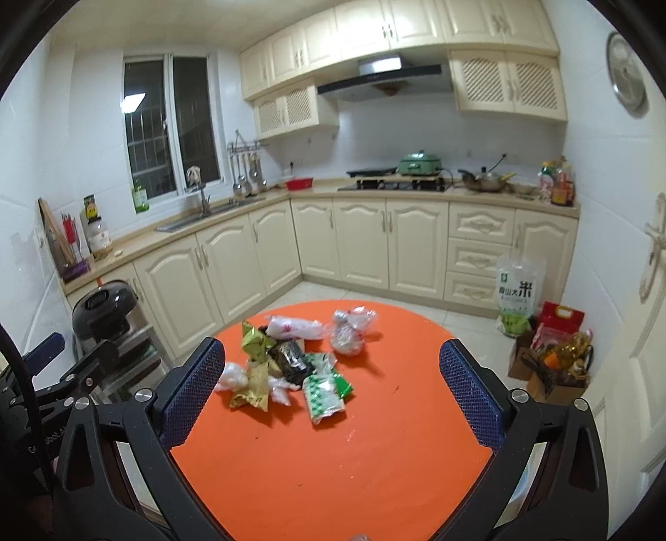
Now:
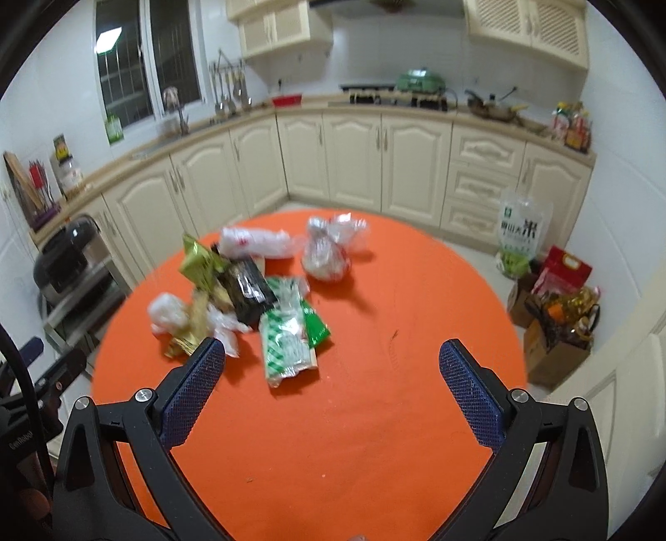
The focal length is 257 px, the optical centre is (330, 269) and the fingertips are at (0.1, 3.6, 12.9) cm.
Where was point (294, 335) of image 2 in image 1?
[328, 390]
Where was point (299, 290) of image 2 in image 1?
[329, 362]
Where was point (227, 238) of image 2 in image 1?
[275, 325]
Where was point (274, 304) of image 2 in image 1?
[312, 371]
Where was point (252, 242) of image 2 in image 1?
[294, 329]
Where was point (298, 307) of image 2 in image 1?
[329, 373]
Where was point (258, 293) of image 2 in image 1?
[300, 363]
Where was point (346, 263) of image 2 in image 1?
[362, 342]
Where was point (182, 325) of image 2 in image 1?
[245, 385]
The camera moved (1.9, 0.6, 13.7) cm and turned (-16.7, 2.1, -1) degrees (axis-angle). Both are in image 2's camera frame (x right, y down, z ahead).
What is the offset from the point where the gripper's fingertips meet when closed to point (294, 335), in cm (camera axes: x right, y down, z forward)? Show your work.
In image 1: (328, 390)
Lens distortion: too large to triangulate
Estimated depth ≈ 25.1 cm
Right of the camera ≈ -3.6 cm
Down from the camera ≈ 6.6 cm
Offset = (right, down, depth) - fingertips = (-3.6, 6.6, 25.1) - (0.1, 3.6, 12.9) = (-3.7, 3.0, 12.2) cm
Between the fingers? no
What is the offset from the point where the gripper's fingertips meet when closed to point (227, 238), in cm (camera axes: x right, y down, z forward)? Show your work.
In image 1: (275, 325)
Lens distortion: too large to triangulate
Estimated depth ≈ 30.9 cm
Right of the camera ≈ -13.1 cm
Down from the camera ≈ -3.9 cm
Offset = (right, down, depth) - fingertips = (-13.1, -3.9, 30.9) - (0.1, 3.6, 12.9) = (-13.2, -7.5, 18.0) cm
Between the fingers? no
